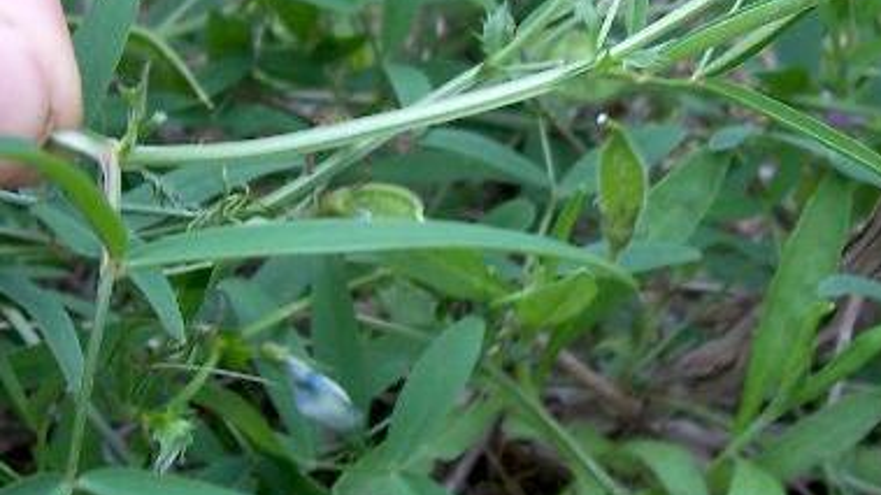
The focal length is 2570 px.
Of the green stem at <363, 126> and pixel <331, 317>, the more distant from the viewpoint is pixel <331, 317>.
As the crow flies, pixel <405, 303> to the green stem at <363, 126> is 9.7 cm.
In this image, the depth of pixel <280, 447> is roughly 37.1 cm.
The camera is separated from pixel <405, 303> by 41.5 cm.
